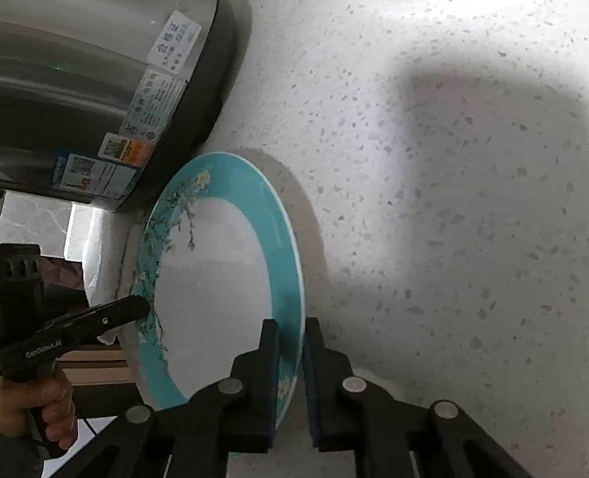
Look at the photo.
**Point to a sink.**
I don't see a sink.

**Give the pixel coordinates of the large steel cooker pot.**
(78, 93)

**From where the camera stands, is the spot at pixel (170, 240) or the spot at pixel (35, 157) closer?**
The spot at pixel (35, 157) is in front.

**From this vantage point, how far off is the speckled white counter located at (457, 167) in cm?**
I'd estimate 9.9 cm.

**Is there a plate in this image? Yes or no?**
Yes.

